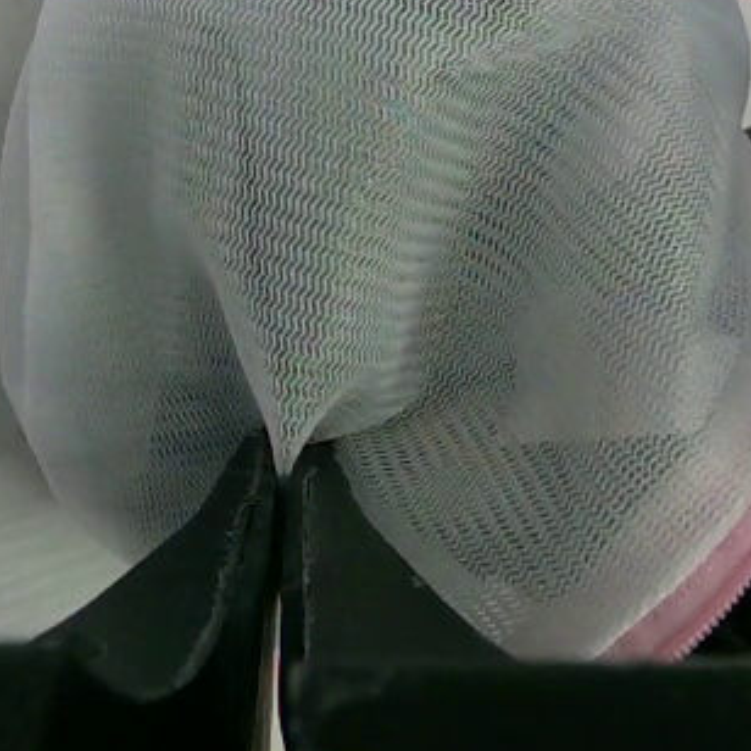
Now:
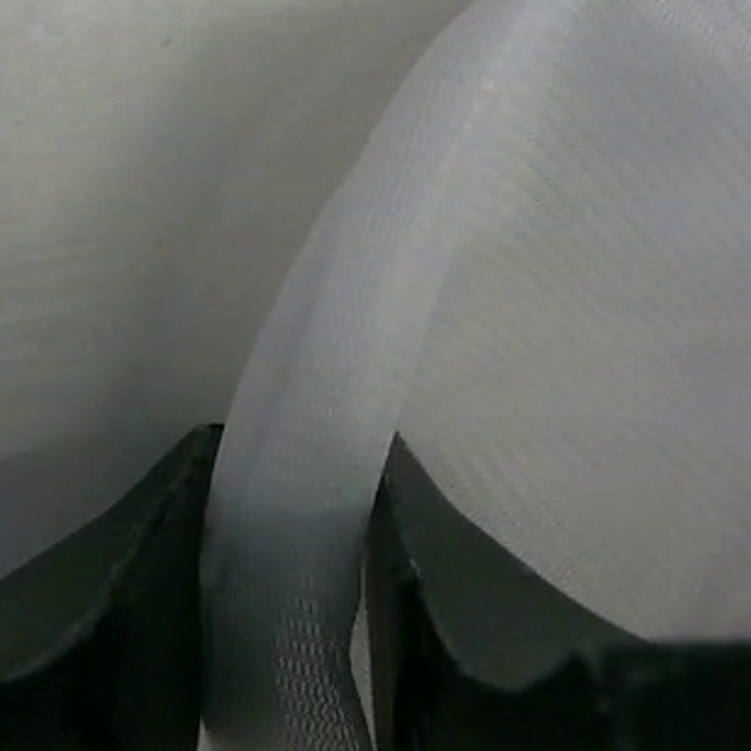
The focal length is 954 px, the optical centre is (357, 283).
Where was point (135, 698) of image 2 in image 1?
on the gripper
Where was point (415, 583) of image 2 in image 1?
on the gripper
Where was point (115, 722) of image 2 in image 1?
on the gripper
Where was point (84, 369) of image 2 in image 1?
out of view
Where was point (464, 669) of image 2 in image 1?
on the gripper
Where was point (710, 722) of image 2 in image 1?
on the gripper
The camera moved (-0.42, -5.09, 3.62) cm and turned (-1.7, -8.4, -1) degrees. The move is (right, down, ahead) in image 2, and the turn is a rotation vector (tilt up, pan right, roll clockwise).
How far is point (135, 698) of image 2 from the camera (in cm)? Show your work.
In image 1: it moves with the camera, so can't triangulate
Estimated depth ~ 7.8 cm
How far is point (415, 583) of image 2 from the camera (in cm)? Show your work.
In image 1: it moves with the camera, so can't triangulate
Estimated depth ~ 8.5 cm
